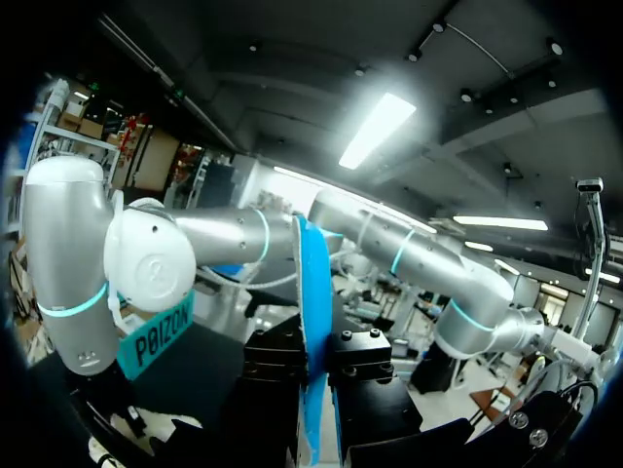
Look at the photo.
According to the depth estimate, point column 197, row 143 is 12.3 ft from the camera.
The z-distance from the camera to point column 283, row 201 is 15.6 ft.
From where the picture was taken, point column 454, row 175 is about 9.4 ft away.
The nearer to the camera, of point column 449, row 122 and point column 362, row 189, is point column 449, row 122.
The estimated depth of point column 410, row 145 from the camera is 8.9 ft.
